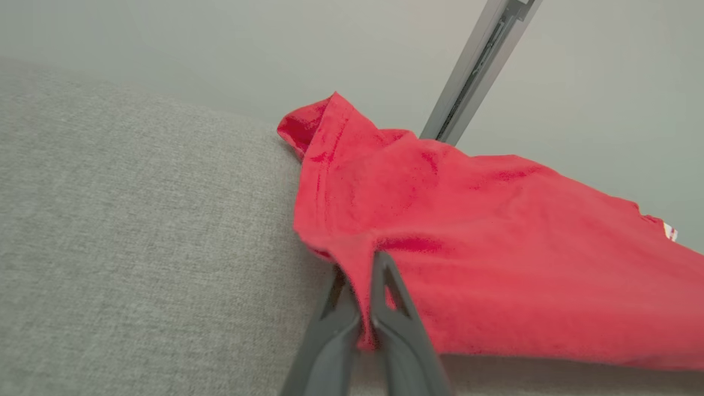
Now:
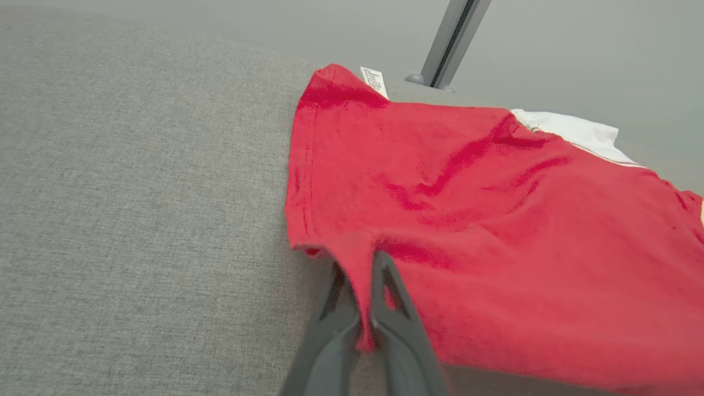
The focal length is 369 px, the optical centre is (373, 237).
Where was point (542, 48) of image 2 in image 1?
[551, 124]
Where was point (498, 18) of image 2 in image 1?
[506, 90]
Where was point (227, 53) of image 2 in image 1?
[163, 119]
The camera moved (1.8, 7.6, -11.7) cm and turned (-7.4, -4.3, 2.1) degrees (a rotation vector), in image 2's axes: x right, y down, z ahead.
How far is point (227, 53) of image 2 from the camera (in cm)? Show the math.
In image 1: (163, 119)
Lens distortion: small
Corrected for the turn = (163, 119) rotated by (7.4, 4.3, -2.1) degrees = (184, 77)
Disparity in x = 184 - 227 = -43 px
Pixels from centre = 184 - 373 = -189 px
Depth = (focal length * move right - pixels from centre * move ahead) / disparity = (369 * 1.8 - (-189) * (-11.7)) / (-43) = (664.2 - 2211.3) / (-43) = -1547.1 / (-43) = 36.0 cm
